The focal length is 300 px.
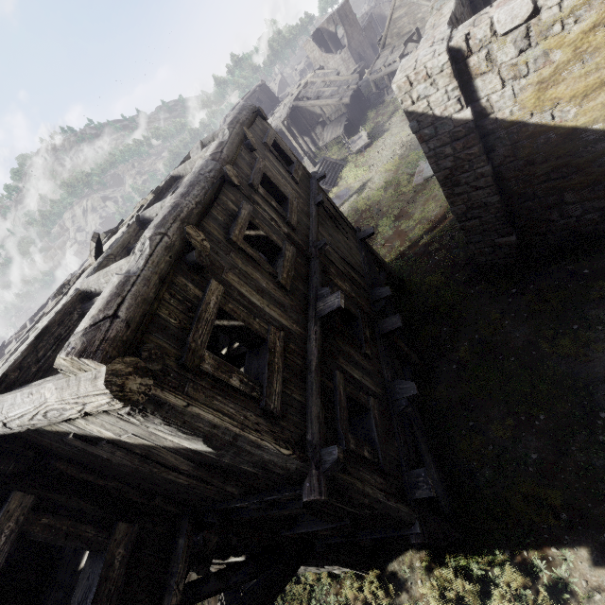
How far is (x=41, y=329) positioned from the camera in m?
4.17

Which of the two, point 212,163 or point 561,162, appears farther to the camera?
point 561,162

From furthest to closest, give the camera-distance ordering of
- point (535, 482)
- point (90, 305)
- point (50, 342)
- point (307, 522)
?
point (535, 482)
point (307, 522)
point (90, 305)
point (50, 342)

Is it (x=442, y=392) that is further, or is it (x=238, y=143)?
(x=442, y=392)

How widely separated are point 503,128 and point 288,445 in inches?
343

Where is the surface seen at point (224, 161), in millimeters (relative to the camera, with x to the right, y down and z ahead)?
(-1493, -2706, 5793)

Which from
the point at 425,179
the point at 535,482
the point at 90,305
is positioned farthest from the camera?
the point at 425,179

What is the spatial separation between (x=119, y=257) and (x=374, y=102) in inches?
1400

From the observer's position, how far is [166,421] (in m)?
2.84

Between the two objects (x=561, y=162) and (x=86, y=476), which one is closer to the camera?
(x=86, y=476)

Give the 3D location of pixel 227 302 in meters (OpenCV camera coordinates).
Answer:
(-1.02, 0.01, 4.09)

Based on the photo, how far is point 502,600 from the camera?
5406 millimetres

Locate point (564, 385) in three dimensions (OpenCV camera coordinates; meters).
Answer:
(6.43, 2.03, 7.42)

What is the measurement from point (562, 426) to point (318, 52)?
55.9 metres

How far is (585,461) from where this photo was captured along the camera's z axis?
20.0ft

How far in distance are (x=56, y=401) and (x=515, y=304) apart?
454 inches

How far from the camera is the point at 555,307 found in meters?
8.80

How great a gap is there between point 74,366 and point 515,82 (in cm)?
945

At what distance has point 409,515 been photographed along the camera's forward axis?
5059 mm

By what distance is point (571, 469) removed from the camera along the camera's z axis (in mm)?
6160

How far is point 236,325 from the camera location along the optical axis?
4180 millimetres

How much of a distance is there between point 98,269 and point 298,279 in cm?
355

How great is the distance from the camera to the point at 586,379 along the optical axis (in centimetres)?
716
